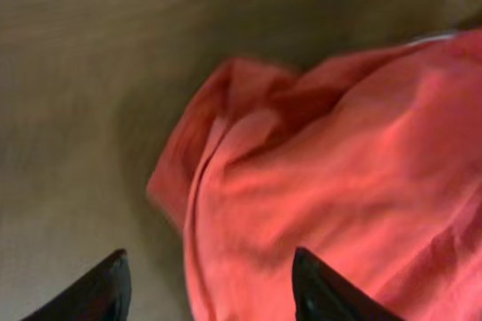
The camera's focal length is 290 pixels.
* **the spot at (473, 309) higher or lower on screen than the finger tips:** lower
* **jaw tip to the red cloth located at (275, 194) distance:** 7.7 centimeters
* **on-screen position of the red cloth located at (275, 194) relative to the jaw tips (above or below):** above
